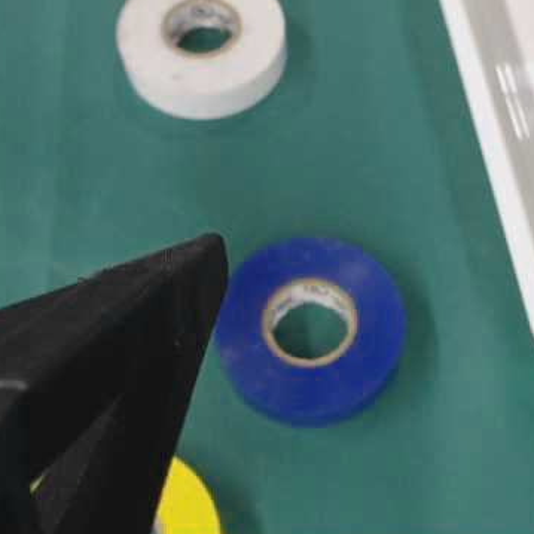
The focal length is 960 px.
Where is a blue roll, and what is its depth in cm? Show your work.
Pixel: (299, 391)
Edges: (282, 421), (339, 241)
Size in pixels = √((339 - 282)² + (421 - 241)²) = 189 px
Physical size ≈ 7.6 cm
Distance = focal length · physical size / size in pixels = 960 · 7.6 / 189 = 38.6 cm
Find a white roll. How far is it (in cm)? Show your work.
Pixel: (197, 87)
Edges: (118, 41), (284, 41)
Size in pixels = 284 - 118 = 166 px
Physical size ≈ 7.5 cm
Distance = focal length · physical size / size in pixels = 960 · 7.5 / 166 = 43.4 cm
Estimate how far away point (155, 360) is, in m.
0.126
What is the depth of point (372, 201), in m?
0.425
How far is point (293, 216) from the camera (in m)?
0.420
